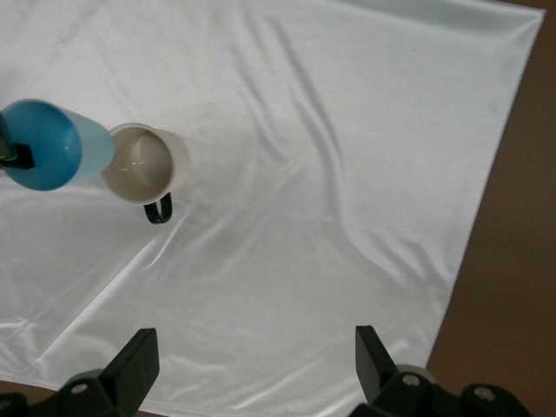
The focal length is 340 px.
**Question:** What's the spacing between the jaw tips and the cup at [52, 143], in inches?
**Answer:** 11.1 in.

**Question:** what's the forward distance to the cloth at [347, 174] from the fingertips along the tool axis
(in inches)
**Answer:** 12.7 in.

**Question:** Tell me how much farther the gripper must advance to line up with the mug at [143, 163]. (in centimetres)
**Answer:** 31.5 cm.

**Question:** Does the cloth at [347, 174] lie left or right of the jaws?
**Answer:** Right.

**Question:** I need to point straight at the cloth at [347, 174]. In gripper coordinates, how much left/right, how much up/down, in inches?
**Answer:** Right 4.3 in and up 2.9 in.

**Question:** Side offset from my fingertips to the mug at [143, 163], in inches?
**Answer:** Left 6.9 in.

